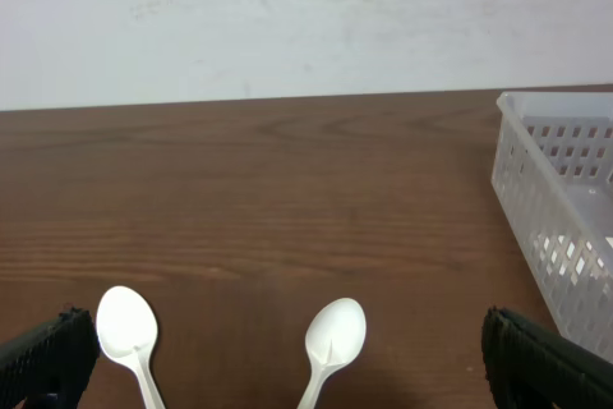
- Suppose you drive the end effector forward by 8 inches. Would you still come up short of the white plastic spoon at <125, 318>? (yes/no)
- no
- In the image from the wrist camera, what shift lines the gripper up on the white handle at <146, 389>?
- Go 3.3 inches to the left and 6.0 inches down.
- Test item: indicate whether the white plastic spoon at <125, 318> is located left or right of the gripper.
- Should be left.
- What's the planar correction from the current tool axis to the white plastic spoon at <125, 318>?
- The in-plane displacement from the gripper axis to the white plastic spoon at <125, 318> amounts to 4.3 inches to the left and 5.4 inches down.
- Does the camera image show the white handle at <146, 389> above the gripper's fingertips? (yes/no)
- No.
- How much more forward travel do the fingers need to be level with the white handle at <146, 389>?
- Approx. 4.0 inches.
